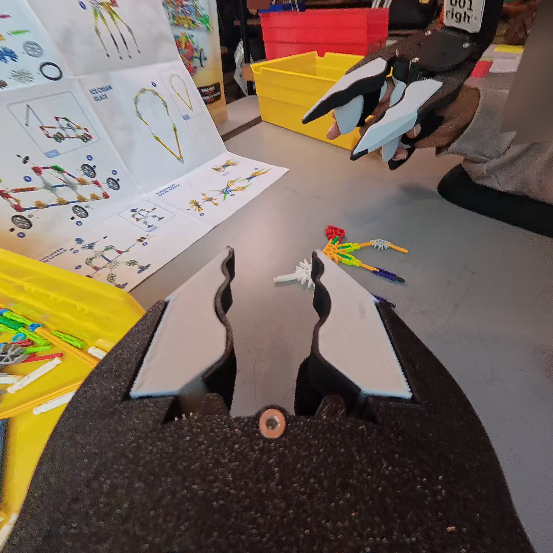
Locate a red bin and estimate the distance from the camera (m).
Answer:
(323, 30), 0.558 m

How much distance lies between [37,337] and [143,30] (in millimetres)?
416

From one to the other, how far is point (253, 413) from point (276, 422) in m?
0.135

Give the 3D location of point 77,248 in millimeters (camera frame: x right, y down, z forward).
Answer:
(-249, -34, 290)

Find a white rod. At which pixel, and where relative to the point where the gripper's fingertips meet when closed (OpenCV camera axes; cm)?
(294, 275), offset (1.9, 1.3, 9.4)

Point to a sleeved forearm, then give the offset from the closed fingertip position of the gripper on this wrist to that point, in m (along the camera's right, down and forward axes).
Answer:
[508,173], offset (0.288, -0.113, 0.135)

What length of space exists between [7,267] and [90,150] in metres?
0.238

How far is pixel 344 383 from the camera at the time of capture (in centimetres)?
6.6

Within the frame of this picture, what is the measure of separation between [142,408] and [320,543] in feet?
0.155

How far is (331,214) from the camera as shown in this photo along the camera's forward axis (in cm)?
32.2

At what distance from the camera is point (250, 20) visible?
7.915 feet

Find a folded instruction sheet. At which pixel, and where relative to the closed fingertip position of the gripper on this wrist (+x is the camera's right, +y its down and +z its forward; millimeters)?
[119,149], offset (-221, -164, 175)

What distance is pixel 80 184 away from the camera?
0.994ft

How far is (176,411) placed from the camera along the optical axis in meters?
0.060

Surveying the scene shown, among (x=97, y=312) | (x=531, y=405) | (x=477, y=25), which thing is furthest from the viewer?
(x=477, y=25)

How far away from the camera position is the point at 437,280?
0.789ft

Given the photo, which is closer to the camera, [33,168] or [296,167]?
[33,168]

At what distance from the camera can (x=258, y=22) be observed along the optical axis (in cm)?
238.6

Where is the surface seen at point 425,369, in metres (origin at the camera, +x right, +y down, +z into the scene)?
(0.044, 0.028, 0.068)

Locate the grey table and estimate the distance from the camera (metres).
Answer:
(448, 329), 0.206 metres

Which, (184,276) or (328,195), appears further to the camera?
(328,195)

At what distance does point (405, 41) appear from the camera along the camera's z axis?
0.241 meters
